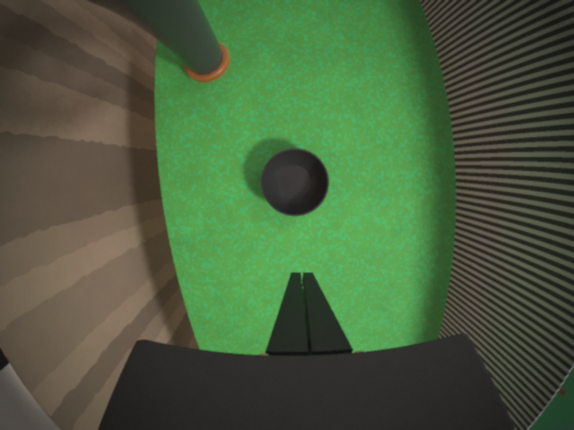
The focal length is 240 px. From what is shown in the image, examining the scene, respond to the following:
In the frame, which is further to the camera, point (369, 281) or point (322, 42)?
point (369, 281)

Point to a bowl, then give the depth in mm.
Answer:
(294, 182), 439 mm

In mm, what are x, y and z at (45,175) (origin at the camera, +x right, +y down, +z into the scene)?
(-500, -83, 316)

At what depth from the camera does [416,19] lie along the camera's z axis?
0.386m

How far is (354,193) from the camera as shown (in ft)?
1.480

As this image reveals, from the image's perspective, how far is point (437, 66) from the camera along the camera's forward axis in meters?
0.408

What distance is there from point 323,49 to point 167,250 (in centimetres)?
88.6

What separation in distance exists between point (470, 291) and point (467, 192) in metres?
0.299

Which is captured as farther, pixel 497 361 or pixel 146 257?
pixel 146 257

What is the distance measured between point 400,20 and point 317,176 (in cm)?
43.6

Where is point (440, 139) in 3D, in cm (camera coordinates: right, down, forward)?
(33.7, -16.6, 43.8)

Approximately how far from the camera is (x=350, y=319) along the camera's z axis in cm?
49.8

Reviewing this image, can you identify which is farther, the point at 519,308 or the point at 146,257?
the point at 146,257

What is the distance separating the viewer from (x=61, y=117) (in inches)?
13.71

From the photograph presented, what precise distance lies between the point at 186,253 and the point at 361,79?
0.497 meters

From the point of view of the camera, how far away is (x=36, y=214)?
0.954ft

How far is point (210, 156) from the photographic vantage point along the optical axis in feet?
1.408

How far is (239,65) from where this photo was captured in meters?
0.401
